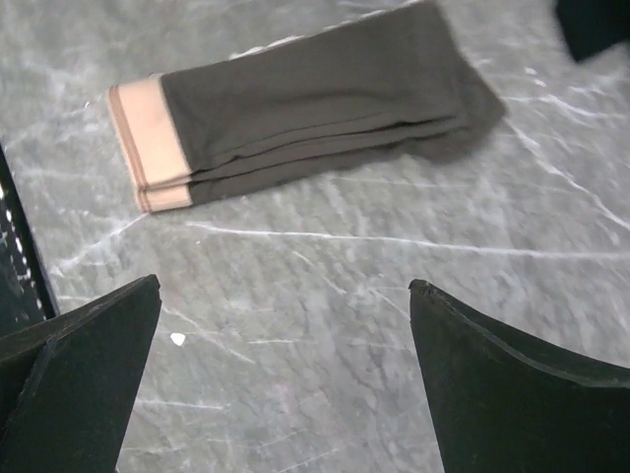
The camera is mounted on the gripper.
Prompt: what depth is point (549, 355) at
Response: 8.4 cm

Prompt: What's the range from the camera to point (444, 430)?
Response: 11.5 cm

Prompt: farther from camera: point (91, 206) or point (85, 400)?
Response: point (91, 206)

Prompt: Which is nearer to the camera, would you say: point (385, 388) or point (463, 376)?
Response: point (463, 376)

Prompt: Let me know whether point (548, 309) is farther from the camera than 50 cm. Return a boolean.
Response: false

